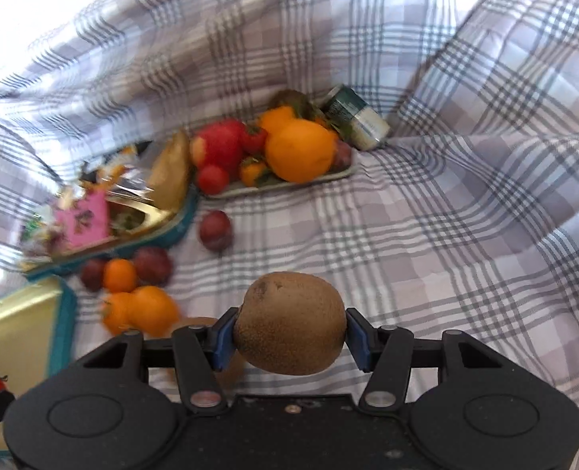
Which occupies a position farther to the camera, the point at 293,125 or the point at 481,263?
the point at 293,125

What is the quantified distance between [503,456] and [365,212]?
265 millimetres

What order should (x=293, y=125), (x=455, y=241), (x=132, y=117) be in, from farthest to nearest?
(x=132, y=117) → (x=293, y=125) → (x=455, y=241)

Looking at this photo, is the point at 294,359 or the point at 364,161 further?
the point at 364,161

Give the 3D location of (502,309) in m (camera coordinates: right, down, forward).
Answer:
(0.166, 0.057, 0.184)

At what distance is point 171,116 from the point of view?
1.354 ft

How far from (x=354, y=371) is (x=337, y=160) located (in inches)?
8.75

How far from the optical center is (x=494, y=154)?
18.5 centimetres

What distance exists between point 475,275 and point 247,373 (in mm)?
195

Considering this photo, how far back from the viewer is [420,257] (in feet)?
0.774

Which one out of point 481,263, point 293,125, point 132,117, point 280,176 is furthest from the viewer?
point 132,117

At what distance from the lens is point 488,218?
0.243 metres

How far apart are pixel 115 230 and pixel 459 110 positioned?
395 millimetres

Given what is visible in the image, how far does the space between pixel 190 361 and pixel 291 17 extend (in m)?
0.384

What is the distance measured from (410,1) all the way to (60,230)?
515mm

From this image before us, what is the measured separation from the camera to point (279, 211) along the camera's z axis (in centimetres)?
31.1

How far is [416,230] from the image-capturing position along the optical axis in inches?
10.20

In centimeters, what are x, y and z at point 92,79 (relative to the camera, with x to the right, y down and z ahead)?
(-29.2, -23.1, 32.5)

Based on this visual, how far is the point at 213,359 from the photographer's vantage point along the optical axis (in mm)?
87

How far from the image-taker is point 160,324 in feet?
0.676

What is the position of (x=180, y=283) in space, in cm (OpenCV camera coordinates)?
(-10.1, 4.4, 26.2)

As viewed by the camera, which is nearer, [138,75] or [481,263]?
[481,263]

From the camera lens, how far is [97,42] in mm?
296
